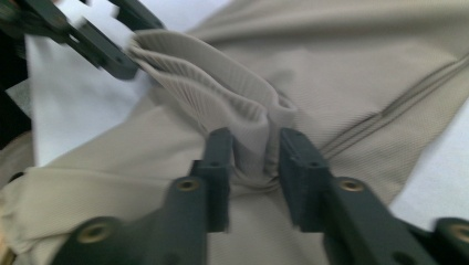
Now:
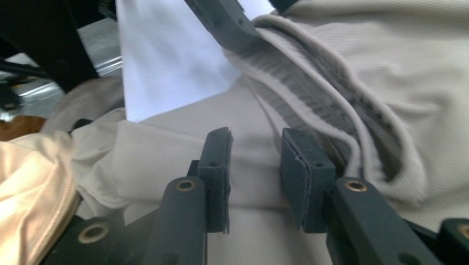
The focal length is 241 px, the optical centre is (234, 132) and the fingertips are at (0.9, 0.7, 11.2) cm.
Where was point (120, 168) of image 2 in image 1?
[28, 212]
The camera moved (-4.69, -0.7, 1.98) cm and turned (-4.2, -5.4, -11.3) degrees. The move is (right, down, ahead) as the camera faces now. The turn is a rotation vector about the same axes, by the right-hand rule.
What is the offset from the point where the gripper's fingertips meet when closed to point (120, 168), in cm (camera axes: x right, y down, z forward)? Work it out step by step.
Same point in image 1: (28, 212)
Lens distortion: small
Without the rotation = (28, 212) rotated by (4.2, 5.4, 11.3) degrees = (58, 152)
Shift in x = 58 − 120 = -62 px
Pixels from centre = 58 − 234 = -176 px
Depth = (focal length × move right − pixels from centre × move ahead) / shift = (241 × (-4.69) − (-176) × 1.98) / (-62) = (-1130.29 − (-348.48)) / (-62) = -781.81 / (-62) = 12.6 cm
Right of the camera = (x − centre x) × depth / focal length = (120 − 234) × 12.6 / 241 = -6.0 cm
Down from the camera = (y − centre y) × depth / focal length = (168 − 132) × 12.6 / 241 = 1.9 cm
From the fingertips = (right, down, depth) − fingertips = (-6.0, 1.9, 12.6) − (0.9, 0.7, 11.2) = (-6.9, 1.2, 1.4) cm
Would closing now pinch that exact spot? no
